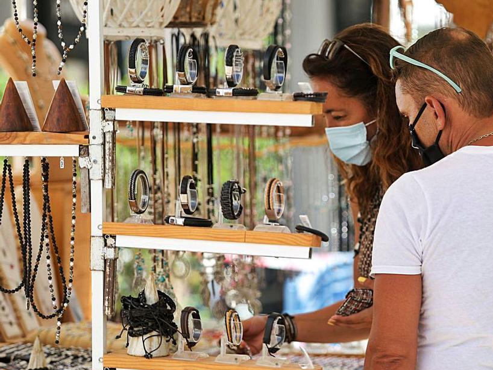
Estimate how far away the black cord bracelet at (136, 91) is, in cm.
663.3
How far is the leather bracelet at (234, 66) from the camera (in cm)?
661.9
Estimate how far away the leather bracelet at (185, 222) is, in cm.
660.9
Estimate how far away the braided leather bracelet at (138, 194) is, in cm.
668.1
